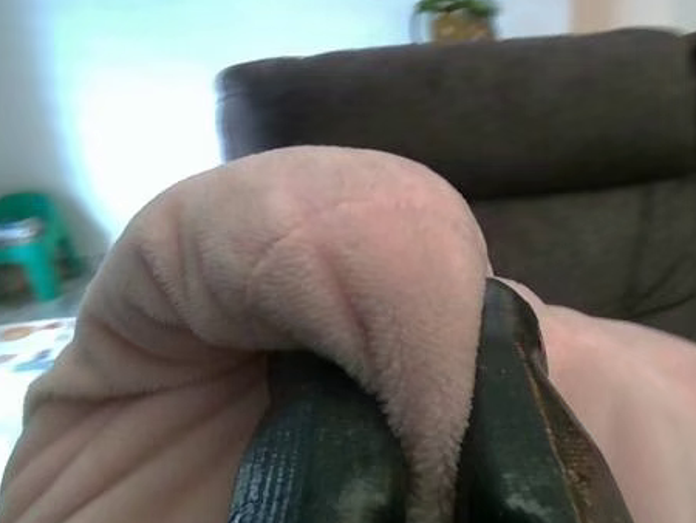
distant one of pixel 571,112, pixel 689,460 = pixel 571,112
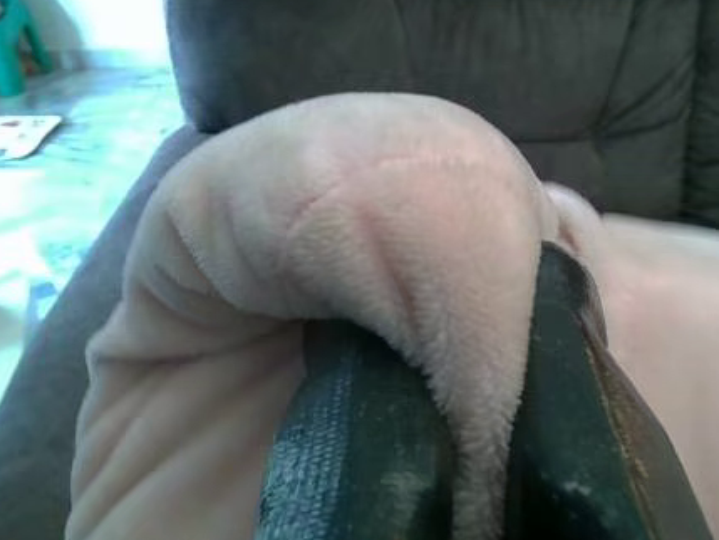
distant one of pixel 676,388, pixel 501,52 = pixel 501,52
